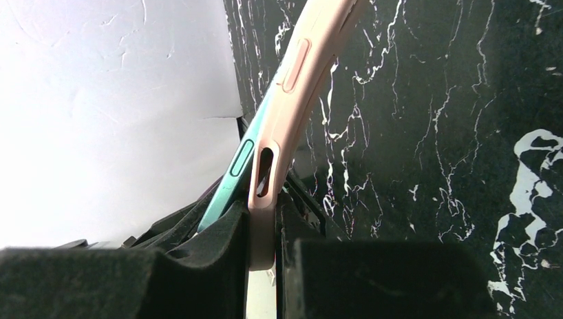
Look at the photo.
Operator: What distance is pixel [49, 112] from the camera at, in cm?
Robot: 55.9cm
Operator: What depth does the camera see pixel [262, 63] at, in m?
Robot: 0.473m
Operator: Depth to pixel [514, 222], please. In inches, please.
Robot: 6.6in
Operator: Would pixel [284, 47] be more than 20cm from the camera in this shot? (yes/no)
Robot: yes
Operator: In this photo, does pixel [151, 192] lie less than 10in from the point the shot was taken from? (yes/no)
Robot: no
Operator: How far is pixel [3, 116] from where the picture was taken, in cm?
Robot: 53.2cm
